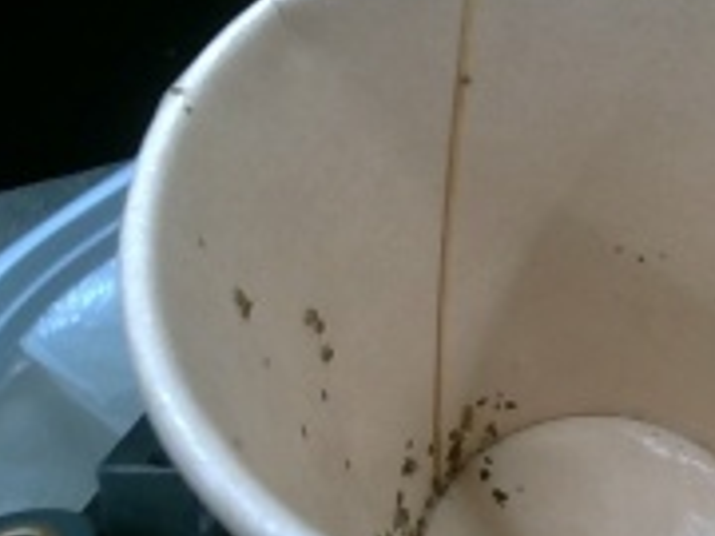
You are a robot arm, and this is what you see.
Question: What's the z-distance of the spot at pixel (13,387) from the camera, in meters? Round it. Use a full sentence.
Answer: In camera coordinates, the spot at pixel (13,387) has a depth of 0.18 m.

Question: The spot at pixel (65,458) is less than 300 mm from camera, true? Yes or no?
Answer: yes

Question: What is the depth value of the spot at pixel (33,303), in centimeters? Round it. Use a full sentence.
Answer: The distance between the lens and the spot at pixel (33,303) is 18 cm.

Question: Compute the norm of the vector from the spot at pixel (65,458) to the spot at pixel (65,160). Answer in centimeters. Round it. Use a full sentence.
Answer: As the crow flies, the spot at pixel (65,458) to the spot at pixel (65,160) is 146 cm.

